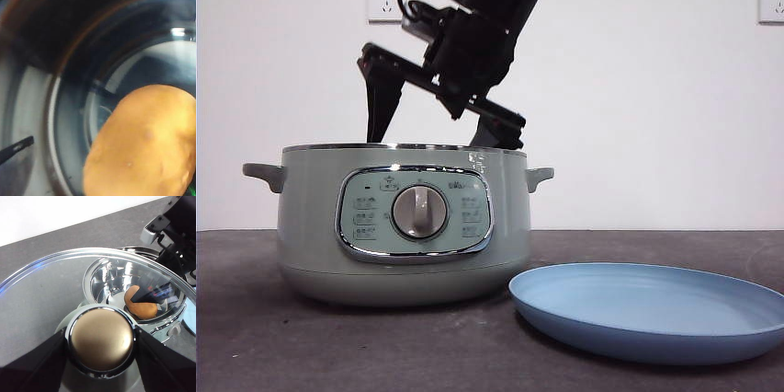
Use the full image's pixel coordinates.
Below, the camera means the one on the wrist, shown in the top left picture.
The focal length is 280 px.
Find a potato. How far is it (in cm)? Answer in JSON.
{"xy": [145, 153], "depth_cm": 13.8}
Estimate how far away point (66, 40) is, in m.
0.198
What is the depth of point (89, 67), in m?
0.217
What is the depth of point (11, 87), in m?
0.175
